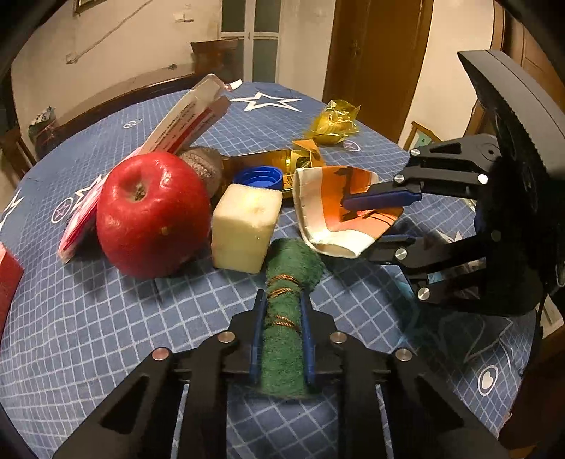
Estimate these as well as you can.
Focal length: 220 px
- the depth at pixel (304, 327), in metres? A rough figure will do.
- 0.09 metres
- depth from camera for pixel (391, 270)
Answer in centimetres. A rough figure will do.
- 15 centimetres
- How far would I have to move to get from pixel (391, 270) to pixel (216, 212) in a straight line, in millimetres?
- 129 millimetres
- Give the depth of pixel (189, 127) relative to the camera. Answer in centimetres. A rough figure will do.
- 13 centimetres
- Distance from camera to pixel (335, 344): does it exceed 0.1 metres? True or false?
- false
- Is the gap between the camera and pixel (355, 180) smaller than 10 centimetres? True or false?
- false
